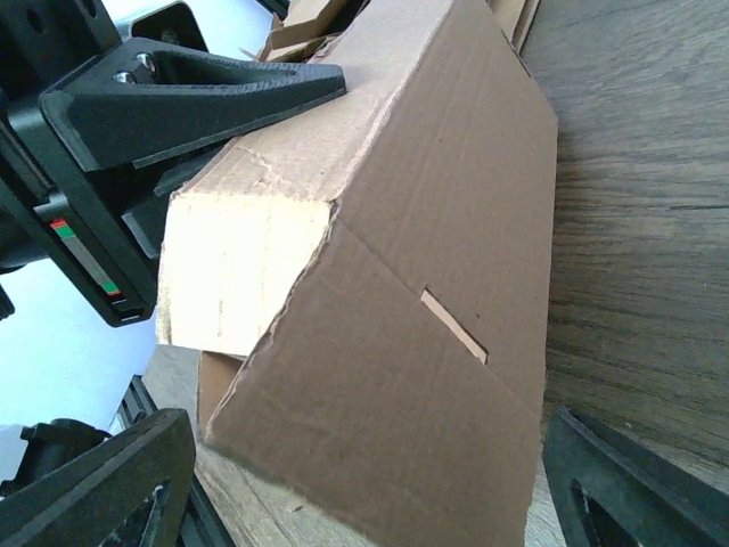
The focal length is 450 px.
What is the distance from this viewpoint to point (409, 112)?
13.0cm

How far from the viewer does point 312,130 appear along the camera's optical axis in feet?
0.41

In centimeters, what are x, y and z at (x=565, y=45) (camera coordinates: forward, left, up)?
(29.9, -13.8, 15.5)

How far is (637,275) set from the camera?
0.20 metres

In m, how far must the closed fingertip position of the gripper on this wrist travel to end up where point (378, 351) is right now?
0.02

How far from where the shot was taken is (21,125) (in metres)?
0.11

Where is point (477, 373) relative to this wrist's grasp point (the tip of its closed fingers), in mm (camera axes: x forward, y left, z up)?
(23, -29, 8)

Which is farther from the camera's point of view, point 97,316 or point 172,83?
point 97,316

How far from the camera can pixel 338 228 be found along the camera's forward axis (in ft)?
0.32

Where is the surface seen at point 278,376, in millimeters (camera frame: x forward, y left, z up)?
(79, 15, -18)

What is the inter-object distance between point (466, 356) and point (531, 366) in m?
0.04

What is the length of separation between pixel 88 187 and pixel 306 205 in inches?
2.71

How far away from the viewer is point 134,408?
69.2cm

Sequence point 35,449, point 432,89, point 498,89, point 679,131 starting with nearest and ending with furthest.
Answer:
point 432,89 → point 498,89 → point 679,131 → point 35,449

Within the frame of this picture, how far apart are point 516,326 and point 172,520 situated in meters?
0.11

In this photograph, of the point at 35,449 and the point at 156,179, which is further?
the point at 35,449

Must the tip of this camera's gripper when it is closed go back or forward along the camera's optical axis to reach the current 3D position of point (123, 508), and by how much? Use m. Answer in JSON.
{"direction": "back", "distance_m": 0.026}

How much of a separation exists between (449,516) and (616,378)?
0.436ft

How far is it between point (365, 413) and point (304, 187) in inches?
2.03

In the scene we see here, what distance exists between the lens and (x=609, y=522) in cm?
7.8

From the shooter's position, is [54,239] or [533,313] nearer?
[54,239]

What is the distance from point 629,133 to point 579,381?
0.14 m

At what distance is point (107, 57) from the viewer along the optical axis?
0.14 meters

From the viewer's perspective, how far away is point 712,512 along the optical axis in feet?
0.18

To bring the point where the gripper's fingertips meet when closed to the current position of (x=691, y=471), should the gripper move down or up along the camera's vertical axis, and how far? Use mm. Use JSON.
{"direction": "down", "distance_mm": 39}

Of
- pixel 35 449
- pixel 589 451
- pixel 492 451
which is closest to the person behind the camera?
pixel 589 451

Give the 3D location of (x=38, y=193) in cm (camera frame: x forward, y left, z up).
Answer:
(12.5, 9.2, 2.3)
